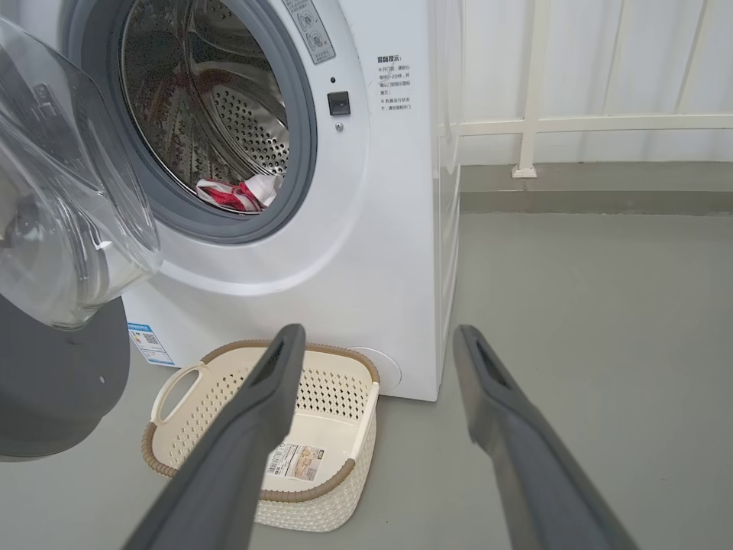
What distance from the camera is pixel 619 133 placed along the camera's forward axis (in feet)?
3.89

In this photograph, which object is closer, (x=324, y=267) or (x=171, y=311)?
(x=324, y=267)

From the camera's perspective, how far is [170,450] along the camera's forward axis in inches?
19.61

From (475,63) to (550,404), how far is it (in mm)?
994

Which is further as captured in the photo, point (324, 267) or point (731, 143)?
point (731, 143)

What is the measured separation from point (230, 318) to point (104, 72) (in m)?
0.38

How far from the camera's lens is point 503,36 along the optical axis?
3.536 feet

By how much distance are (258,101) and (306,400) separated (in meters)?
0.56

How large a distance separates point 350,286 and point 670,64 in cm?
117.5

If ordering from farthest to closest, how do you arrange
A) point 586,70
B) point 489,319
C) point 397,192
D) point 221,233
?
point 586,70
point 489,319
point 221,233
point 397,192

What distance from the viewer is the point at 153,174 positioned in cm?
55.4

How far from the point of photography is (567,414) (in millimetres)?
573

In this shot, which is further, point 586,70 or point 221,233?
point 586,70

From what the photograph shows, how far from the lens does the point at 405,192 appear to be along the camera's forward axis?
0.41 m

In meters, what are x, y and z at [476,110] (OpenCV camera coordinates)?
(0.352, -0.525, 1.202)

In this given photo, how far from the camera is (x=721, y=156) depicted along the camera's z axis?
115.2 centimetres

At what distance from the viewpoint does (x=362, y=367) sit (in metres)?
0.54

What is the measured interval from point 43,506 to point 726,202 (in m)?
1.70

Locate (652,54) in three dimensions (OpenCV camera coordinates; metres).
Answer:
(0.795, -0.614, 1.022)

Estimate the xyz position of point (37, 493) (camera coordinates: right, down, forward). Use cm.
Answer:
(-52.9, 35.1, 57.9)

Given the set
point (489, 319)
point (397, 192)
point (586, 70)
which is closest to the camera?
point (397, 192)

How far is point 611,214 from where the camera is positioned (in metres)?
1.14

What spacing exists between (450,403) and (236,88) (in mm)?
690
